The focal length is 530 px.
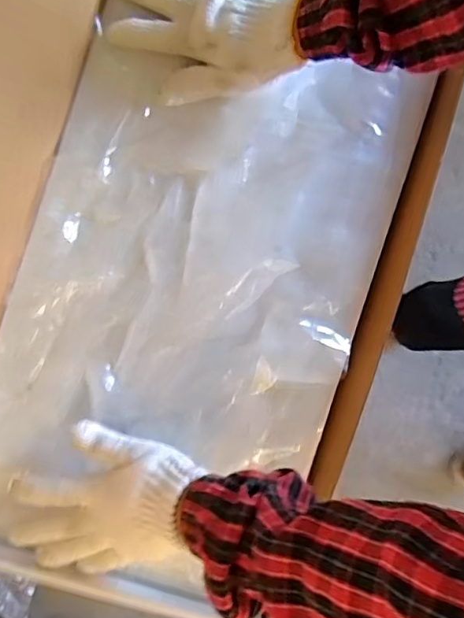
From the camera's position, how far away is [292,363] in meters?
0.48

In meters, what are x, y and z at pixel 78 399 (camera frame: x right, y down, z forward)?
(-0.139, 0.082, 0.466)

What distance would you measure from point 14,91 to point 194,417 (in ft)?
1.59

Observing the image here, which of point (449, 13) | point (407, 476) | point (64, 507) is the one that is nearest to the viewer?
point (449, 13)

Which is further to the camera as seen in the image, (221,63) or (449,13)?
(221,63)

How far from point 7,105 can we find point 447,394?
0.93 m

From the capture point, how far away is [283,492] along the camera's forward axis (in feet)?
1.18

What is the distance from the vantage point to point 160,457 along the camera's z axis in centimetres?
41.2

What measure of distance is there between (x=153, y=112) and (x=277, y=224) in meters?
0.15

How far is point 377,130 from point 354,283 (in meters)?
0.14

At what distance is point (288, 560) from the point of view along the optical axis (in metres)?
0.30

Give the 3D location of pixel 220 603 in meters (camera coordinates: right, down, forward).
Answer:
(-0.008, 0.191, 0.337)

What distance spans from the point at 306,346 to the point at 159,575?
252mm

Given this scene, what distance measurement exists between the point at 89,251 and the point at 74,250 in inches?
0.51

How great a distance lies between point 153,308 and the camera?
469 millimetres

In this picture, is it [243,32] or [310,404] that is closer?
[243,32]

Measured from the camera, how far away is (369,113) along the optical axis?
1.624 feet

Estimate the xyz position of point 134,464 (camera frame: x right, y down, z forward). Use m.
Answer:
(-0.078, 0.123, 0.410)

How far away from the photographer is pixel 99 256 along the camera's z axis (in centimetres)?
46.4

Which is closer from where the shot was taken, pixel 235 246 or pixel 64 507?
pixel 64 507

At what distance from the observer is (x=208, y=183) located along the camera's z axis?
1.566 feet

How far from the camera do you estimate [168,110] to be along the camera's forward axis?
474mm

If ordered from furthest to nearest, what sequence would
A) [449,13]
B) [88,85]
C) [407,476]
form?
[407,476]
[88,85]
[449,13]
